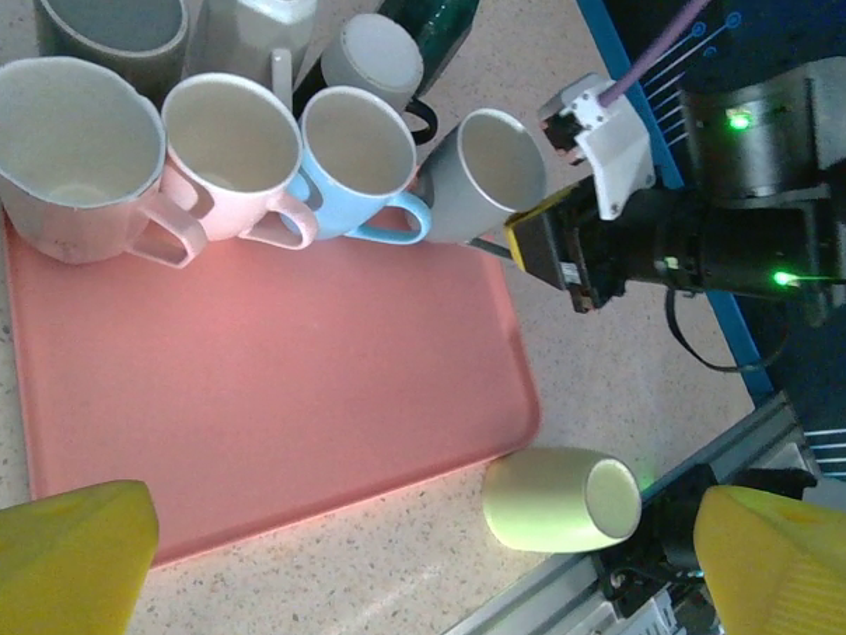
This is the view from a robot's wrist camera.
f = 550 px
(1) Would the pink mug at (x=234, y=138) have to shift to the right or to the left to be centred horizontally in the shot?
Solution: right
(2) Please indicate whether the gripper jaws are to the right or left of the blue mug at (x=357, y=166) in the image.
Solution: right
(3) Considering only up and down in the image, which one takes the gripper away from the pink mug at (x=234, y=138)?
Solution: down
